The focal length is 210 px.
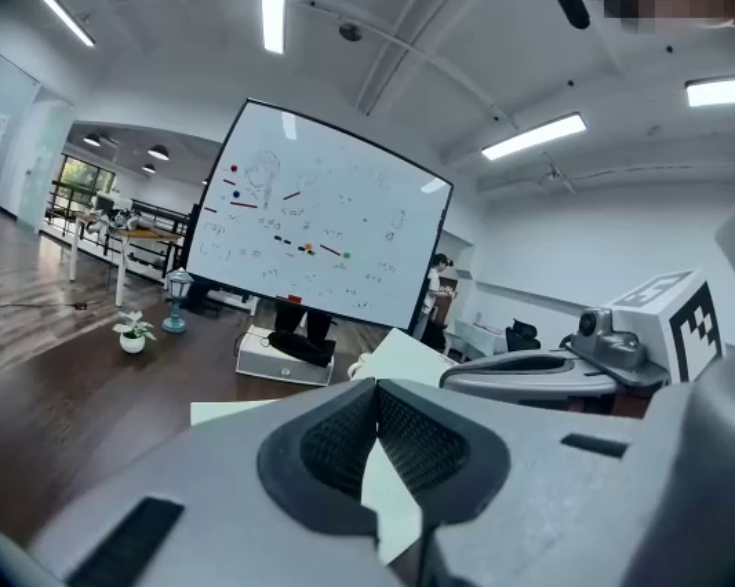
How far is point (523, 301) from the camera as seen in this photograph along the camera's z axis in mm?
2726

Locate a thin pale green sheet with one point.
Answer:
(392, 502)

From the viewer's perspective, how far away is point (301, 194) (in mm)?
869

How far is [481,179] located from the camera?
325.7 centimetres

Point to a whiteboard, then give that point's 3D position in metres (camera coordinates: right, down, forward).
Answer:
(313, 225), at (-0.250, -0.314, 0.912)

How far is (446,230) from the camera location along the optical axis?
3394mm

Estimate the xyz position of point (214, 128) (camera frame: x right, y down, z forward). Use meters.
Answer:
(-2.194, -2.282, 2.031)

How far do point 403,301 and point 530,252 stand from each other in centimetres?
285.4

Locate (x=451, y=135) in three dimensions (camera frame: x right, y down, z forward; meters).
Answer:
(1.310, -2.445, 2.579)

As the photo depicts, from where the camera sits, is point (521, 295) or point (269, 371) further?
point (521, 295)

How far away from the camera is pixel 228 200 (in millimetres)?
784

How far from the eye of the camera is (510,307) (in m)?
2.905

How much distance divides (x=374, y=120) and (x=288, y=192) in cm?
289.5

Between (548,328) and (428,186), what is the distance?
8.897ft

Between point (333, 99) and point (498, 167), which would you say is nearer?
point (333, 99)

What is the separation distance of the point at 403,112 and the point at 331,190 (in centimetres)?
278.0

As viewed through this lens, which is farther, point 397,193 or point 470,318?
point 470,318

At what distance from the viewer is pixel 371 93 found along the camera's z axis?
2142 mm

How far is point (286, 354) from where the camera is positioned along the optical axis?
1.694ft
